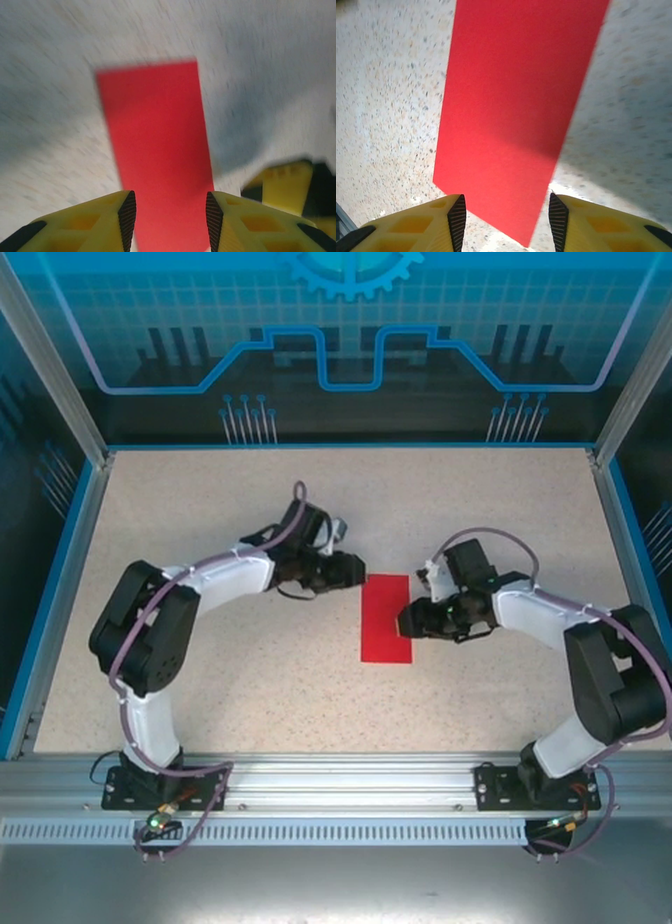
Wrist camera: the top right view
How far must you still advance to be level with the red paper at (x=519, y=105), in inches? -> roughly 1.9 inches
